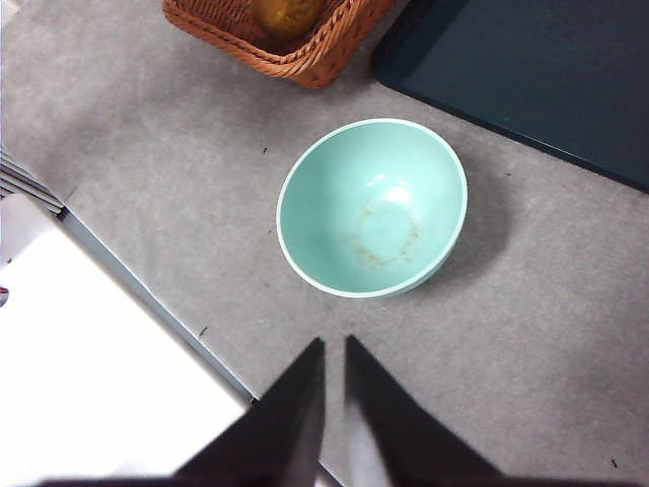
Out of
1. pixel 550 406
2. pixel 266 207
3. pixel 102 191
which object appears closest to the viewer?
pixel 550 406

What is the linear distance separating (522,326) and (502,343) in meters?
0.016

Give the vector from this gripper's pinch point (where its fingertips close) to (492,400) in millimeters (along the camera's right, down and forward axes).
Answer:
(92, 62, 144)

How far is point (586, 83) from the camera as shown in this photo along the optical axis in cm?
31.2

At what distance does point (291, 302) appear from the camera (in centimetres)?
33.2

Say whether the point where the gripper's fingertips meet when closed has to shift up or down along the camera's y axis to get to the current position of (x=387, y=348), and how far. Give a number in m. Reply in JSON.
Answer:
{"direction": "down", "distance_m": 0.040}

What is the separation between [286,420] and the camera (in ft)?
0.265

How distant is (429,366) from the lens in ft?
0.935

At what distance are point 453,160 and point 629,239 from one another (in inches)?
4.54

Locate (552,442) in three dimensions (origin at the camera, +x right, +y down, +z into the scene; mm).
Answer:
(120, 109, 250)

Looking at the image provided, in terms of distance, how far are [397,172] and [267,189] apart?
0.115 metres

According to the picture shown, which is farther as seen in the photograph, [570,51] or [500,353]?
[570,51]

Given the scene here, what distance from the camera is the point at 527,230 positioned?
29.4 centimetres

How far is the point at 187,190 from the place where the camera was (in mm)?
402

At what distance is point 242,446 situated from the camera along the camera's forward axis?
0.241 ft

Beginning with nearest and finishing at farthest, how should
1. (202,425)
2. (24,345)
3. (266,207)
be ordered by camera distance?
(202,425)
(266,207)
(24,345)

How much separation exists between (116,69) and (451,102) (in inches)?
14.46

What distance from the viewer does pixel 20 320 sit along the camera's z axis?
410 millimetres

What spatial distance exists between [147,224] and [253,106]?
0.141 meters

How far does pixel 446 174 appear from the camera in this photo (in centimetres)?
27.9

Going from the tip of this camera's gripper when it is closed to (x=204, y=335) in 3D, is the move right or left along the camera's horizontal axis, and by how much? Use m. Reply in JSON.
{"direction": "left", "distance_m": 0.098}

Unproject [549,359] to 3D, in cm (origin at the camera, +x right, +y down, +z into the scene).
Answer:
(12.5, 6.8, 26.5)

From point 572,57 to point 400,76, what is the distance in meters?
0.122

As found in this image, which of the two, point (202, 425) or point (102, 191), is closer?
point (202, 425)

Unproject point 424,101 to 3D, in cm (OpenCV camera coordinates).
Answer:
(7.1, -10.8, 35.3)

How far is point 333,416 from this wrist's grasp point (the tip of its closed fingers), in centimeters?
18.9
